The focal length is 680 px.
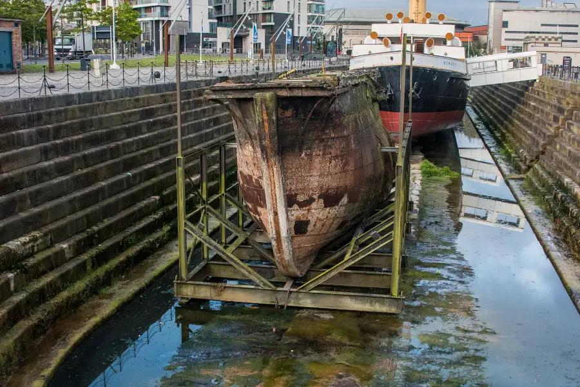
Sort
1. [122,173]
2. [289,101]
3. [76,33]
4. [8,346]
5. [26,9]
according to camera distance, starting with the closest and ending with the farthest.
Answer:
[8,346]
[289,101]
[122,173]
[26,9]
[76,33]

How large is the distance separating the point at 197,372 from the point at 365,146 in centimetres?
530

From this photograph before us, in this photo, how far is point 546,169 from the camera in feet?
70.9

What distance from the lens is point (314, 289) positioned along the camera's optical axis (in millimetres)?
11625

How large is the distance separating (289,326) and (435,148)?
847 inches

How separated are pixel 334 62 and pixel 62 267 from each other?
5086 cm

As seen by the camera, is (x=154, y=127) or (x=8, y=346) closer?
(x=8, y=346)

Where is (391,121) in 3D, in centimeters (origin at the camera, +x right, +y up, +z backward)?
(417, 295, -2772)

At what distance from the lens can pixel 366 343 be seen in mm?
10141

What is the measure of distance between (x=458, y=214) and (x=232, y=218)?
6.26 meters

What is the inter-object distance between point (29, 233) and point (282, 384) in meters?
4.96

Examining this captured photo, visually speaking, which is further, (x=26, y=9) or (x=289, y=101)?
(x=26, y=9)

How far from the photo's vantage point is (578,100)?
23.0 metres

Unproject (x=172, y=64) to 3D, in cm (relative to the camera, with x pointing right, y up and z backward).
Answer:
(-670, 736, -3844)

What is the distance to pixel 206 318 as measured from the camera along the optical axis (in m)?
11.3

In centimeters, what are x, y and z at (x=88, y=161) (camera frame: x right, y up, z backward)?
(-400, 63, -1342)

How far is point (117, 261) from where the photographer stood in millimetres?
12719

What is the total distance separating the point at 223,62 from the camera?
40.4 metres

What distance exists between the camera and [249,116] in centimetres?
1081

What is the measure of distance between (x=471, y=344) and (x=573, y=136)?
40.2 ft

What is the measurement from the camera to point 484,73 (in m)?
35.1

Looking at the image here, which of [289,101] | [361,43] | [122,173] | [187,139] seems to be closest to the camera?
[289,101]

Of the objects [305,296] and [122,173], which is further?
[122,173]
